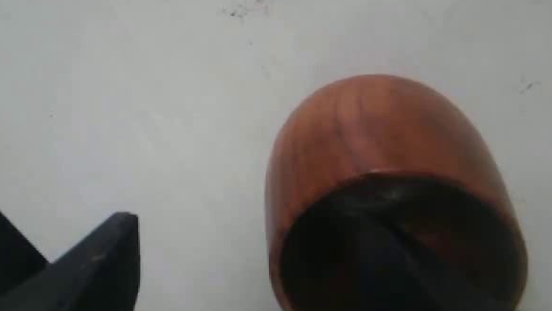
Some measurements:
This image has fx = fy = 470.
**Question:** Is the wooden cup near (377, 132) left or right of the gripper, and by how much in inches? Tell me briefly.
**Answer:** Approximately 1.3 in to the right.

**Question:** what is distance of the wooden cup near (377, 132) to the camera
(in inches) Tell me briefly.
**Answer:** About 4.9 in.

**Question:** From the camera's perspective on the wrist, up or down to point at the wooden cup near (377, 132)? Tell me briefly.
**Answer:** It has to go up to point at the wooden cup near (377, 132).

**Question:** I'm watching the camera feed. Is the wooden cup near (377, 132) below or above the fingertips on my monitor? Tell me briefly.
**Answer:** In the frame, the wooden cup near (377, 132) is above the fingertips.

